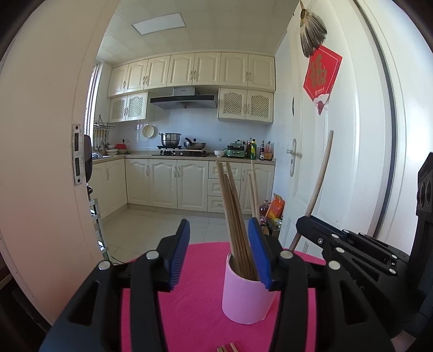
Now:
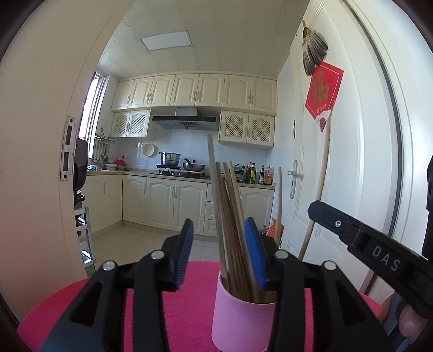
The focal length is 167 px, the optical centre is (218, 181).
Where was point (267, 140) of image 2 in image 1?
[266, 117]
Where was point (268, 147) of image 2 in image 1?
[268, 123]
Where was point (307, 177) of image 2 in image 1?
[306, 157]
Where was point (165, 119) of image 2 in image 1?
[163, 100]
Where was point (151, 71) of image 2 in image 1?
[146, 54]
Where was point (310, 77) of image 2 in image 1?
[308, 59]
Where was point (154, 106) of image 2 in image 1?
[150, 88]
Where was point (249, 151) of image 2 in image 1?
[248, 127]
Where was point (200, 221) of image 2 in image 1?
[204, 198]
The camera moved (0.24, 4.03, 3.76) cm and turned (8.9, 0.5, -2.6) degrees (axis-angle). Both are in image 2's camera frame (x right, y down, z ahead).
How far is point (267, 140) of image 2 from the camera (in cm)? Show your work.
Same point in image 1: (266, 117)
Lens distortion: too large to triangulate
Depth by eye ~ 222.2 cm
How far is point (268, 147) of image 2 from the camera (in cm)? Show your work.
Same point in image 1: (268, 123)
Lens distortion: too large to triangulate
Depth by eye ~ 228.4 cm
